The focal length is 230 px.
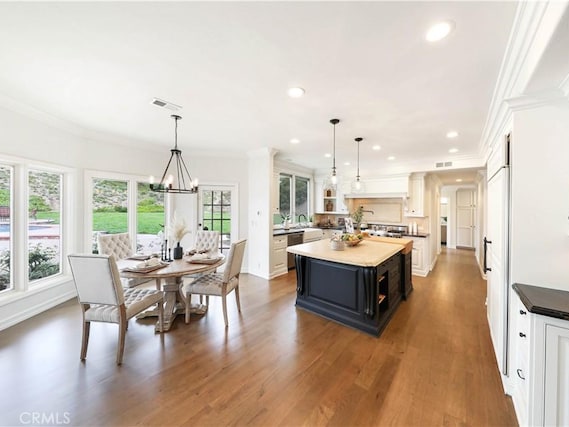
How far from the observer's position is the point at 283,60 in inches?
72.1

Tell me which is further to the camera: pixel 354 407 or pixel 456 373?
pixel 456 373

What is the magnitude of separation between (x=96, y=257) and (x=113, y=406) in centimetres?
121

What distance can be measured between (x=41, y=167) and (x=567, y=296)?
5530 mm

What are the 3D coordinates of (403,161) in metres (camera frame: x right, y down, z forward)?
(2.80, -1.22, 5.40)

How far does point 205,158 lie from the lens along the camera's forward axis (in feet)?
16.7

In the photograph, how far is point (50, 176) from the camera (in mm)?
3489

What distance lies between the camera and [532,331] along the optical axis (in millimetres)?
1319

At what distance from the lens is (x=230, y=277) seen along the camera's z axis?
301 cm

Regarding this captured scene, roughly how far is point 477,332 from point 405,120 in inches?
108

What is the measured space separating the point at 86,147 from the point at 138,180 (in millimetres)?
900

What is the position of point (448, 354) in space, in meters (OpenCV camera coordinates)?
(1.64, 1.41, 2.30)

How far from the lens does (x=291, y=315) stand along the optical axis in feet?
10.4

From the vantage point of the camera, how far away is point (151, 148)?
15.1ft

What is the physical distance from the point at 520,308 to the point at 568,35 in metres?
1.66

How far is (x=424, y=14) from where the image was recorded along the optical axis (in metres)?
1.37

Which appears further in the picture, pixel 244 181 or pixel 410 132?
pixel 244 181

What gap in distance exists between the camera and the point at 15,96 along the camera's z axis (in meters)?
2.61

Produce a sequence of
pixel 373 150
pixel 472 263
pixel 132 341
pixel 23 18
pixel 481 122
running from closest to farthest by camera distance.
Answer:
1. pixel 23 18
2. pixel 132 341
3. pixel 481 122
4. pixel 373 150
5. pixel 472 263

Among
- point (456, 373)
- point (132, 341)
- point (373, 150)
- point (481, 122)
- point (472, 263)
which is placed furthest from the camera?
point (472, 263)

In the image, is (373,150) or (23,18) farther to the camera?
(373,150)

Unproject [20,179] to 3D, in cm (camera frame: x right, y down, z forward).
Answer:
(-334, -43, 299)

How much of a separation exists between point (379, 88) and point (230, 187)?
12.1 ft
